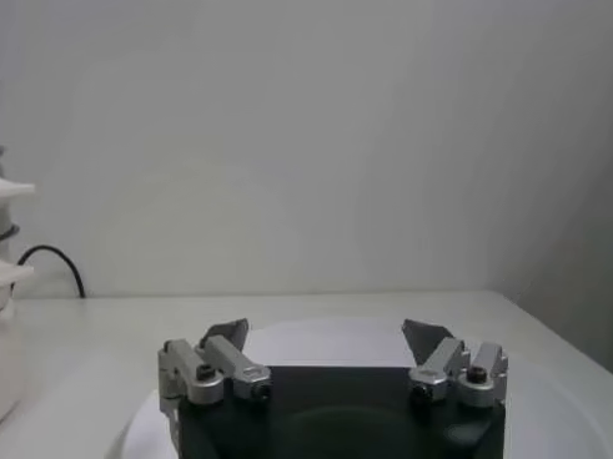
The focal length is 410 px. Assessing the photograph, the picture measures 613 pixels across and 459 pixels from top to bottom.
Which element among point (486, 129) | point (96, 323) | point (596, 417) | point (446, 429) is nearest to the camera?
point (446, 429)

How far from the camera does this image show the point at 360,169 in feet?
1.955

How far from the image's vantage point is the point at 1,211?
0.333 metres

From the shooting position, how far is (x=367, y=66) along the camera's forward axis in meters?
0.570

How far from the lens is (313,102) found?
0.580 m

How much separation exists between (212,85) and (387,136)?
259 mm

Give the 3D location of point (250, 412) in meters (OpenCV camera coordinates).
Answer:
(-0.019, 0.061, 0.136)

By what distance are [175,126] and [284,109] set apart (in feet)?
0.521

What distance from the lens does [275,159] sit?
23.39 inches

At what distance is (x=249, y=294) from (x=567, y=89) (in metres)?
0.551

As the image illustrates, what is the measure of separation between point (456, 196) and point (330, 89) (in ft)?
0.792

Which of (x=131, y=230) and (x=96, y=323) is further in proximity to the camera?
(x=131, y=230)

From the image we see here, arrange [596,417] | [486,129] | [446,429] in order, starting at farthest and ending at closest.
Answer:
[486,129] → [596,417] → [446,429]

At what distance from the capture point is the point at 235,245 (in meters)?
0.617

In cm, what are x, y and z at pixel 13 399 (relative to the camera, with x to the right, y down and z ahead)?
(-24.4, 14.1, 33.6)

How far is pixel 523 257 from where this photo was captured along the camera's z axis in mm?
620

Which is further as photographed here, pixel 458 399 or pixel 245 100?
pixel 245 100

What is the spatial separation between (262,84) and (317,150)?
0.120m

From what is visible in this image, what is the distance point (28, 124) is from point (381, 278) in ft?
1.876

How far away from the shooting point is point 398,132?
586 mm

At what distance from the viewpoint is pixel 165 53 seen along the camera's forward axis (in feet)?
1.877

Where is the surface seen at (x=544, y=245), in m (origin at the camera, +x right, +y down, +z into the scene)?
(0.363, 0.024, 0.616)

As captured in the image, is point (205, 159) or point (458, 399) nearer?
point (458, 399)
